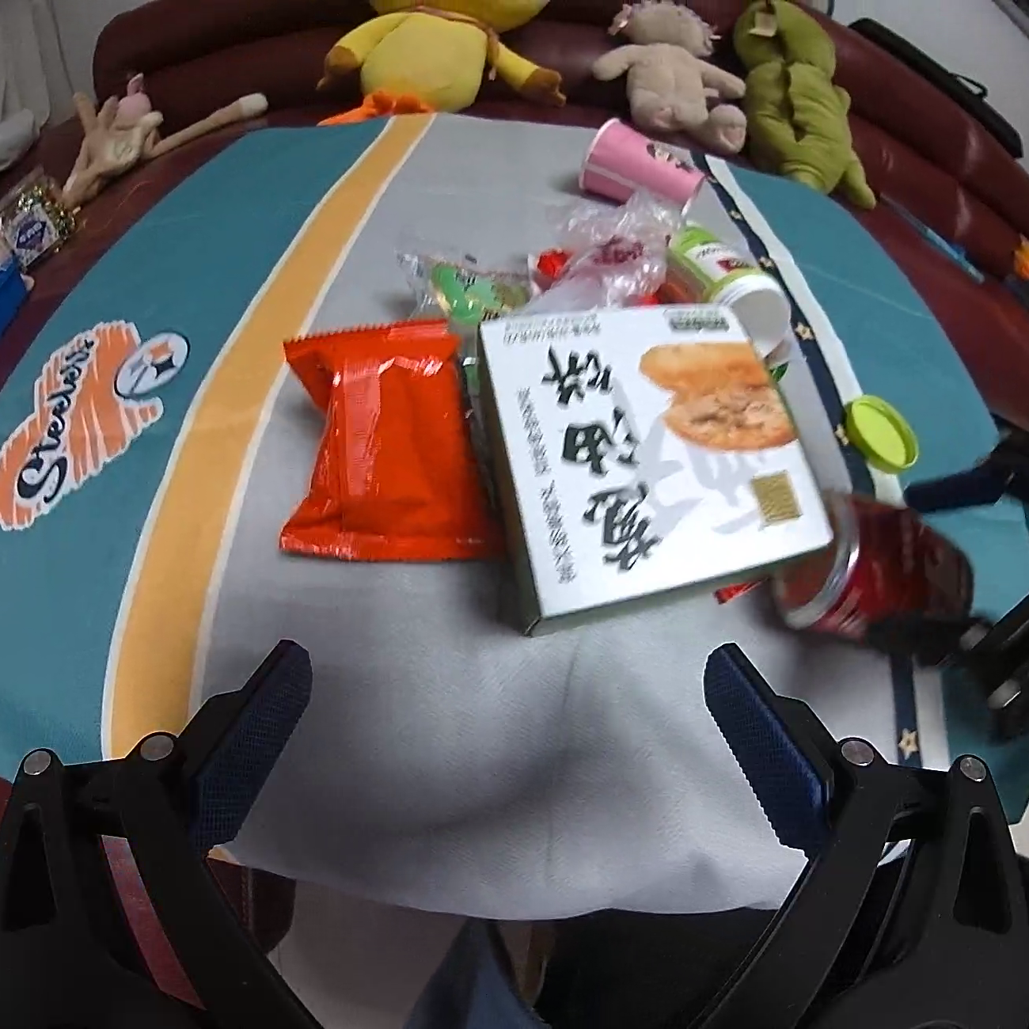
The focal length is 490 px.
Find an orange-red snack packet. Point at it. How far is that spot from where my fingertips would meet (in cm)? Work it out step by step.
Where the fingertips would meet: at (502, 642), depth ≈ 13.1 cm
Orange-red snack packet: at (384, 443), depth ≈ 16.7 cm
Ahead = object depth - fingertip depth = 16.7 - 13.1 = 3.6 cm
Right of the fingertips ≈ -4.2 cm
Down from the fingertips ≈ -6.0 cm
Straight-line distance = sqrt(ahead^2 + right^2 + down^2) = sqrt(3.6^2 + (-4.2)^2 + (-6.0)^2) = 8.2 cm
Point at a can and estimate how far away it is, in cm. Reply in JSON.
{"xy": [875, 571], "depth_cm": 14.1}
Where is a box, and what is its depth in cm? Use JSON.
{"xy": [651, 461], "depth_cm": 13.5}
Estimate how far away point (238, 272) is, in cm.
27.8
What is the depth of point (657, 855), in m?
0.14
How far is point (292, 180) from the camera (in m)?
0.35
